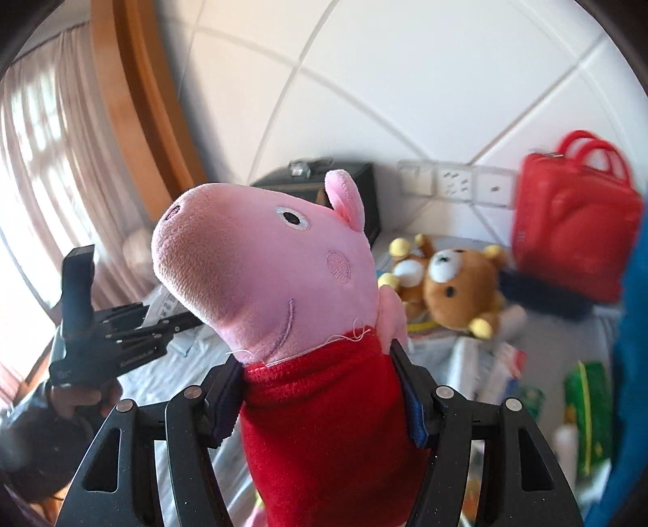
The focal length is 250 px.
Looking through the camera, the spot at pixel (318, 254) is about 98 mm away.
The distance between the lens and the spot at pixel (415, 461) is 80 mm.
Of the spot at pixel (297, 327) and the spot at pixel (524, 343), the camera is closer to the spot at pixel (297, 327).
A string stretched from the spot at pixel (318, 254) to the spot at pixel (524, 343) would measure 379 mm.
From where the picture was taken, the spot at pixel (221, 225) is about 79 mm away.
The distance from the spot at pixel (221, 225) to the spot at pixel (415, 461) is 121 mm.
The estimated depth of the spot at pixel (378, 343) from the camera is 104 mm.
